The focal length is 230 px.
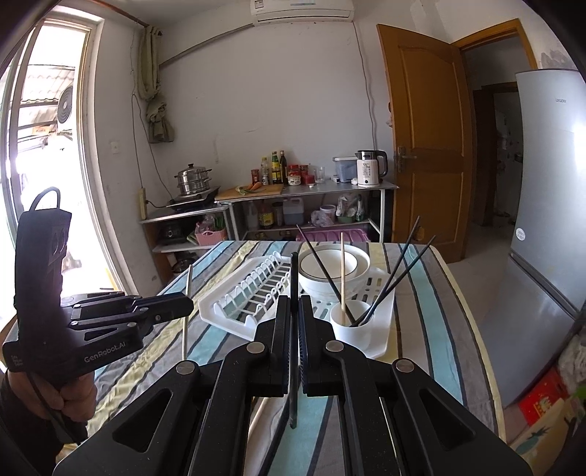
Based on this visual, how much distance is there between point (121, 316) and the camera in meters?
0.124

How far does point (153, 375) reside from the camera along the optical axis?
294 millimetres

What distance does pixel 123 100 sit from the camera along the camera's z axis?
3.426 feet

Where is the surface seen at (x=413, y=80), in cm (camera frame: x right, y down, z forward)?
(84.9, -114.5, 107.3)

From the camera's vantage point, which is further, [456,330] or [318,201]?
[318,201]

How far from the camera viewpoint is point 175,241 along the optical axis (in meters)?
1.593

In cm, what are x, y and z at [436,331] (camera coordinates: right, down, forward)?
(26.6, 15.7, 32.8)

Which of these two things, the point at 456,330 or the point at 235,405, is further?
the point at 456,330

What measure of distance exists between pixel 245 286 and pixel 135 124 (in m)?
1.651

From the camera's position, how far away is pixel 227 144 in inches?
65.51

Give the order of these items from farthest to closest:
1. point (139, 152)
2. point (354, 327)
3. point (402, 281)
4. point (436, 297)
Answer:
point (139, 152)
point (402, 281)
point (436, 297)
point (354, 327)

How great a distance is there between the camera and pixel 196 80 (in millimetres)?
1412

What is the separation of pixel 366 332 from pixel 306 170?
1.573 metres

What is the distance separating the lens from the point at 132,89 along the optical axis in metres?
1.089

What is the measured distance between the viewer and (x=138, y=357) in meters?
0.328

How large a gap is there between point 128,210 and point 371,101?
2034mm

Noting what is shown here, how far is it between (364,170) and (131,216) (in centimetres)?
163.0
